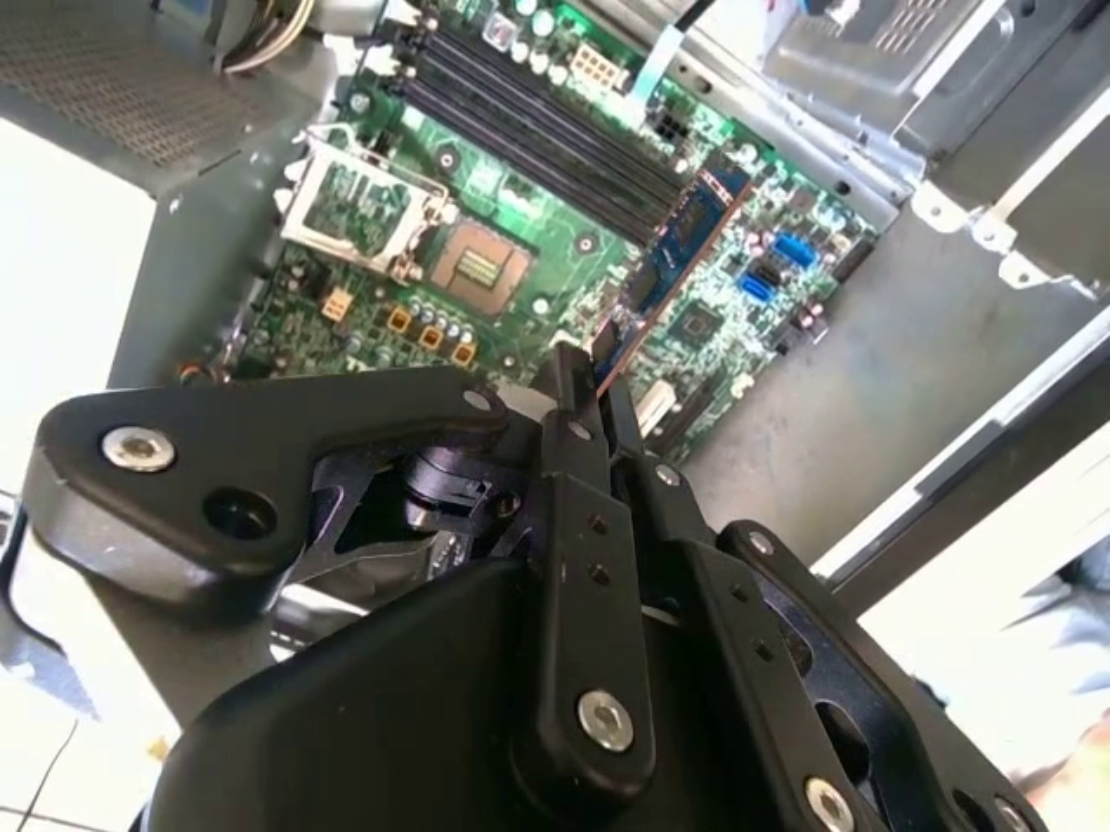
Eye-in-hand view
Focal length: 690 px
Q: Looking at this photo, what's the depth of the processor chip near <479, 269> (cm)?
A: About 33.8 cm
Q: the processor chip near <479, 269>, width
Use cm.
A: About 4.0 cm
